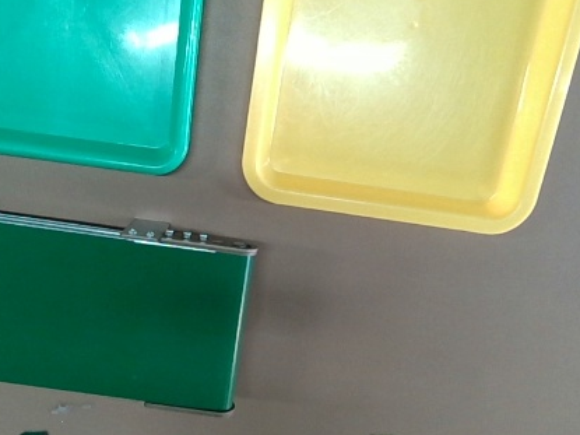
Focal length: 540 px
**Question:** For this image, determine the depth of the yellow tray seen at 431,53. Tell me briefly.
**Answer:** Estimated at 49.2 centimeters.

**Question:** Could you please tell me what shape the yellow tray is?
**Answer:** Rectangular with rounded corners

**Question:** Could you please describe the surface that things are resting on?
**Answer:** A plain, brownish-grey flat surface

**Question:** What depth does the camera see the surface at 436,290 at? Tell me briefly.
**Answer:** The surface at 436,290 sits about 53.8 centimeters away.

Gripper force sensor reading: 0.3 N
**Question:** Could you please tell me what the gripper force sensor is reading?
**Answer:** 0.3 N

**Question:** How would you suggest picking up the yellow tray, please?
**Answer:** Grip it by its raised rim and keep it level while lifting.

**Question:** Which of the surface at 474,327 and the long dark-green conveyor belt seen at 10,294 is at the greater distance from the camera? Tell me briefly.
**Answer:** The surface at 474,327 is further.

